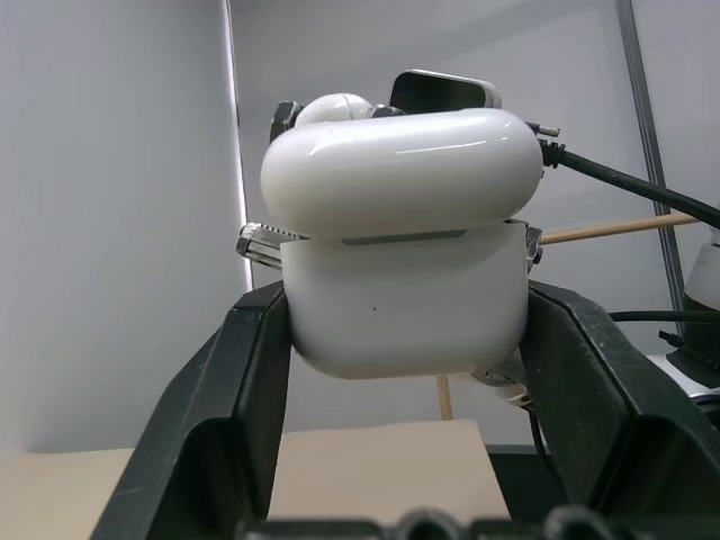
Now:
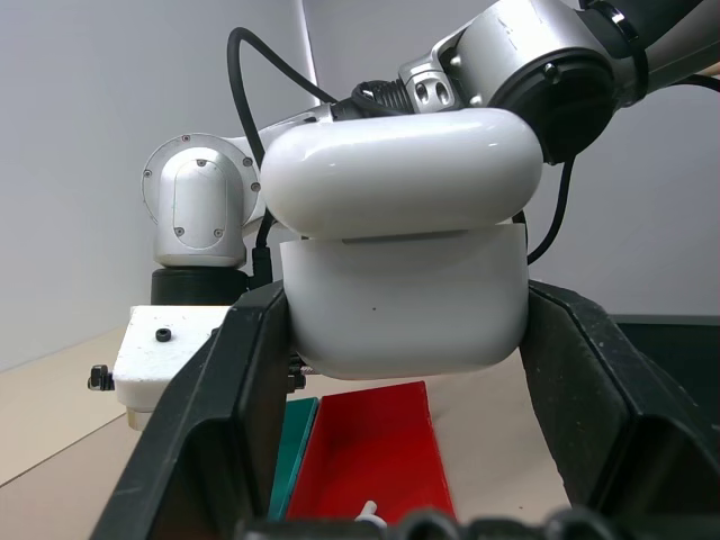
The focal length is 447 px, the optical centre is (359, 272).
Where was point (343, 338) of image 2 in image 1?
moved
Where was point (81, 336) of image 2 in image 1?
out of view
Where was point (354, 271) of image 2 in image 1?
moved
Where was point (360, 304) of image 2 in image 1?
moved
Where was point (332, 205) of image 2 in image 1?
moved
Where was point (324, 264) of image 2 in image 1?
moved
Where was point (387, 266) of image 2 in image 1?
moved
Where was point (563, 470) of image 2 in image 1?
on the gripper
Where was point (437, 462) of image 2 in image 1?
out of view
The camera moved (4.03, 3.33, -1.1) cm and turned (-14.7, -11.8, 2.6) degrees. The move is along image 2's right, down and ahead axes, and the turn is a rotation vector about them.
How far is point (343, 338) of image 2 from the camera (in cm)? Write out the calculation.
In image 1: it moved, so can't triangulate
Depth ≈ 8.7 cm
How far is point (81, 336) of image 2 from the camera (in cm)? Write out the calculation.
In image 1: out of view, so can't triangulate
Depth ≈ 74.5 cm
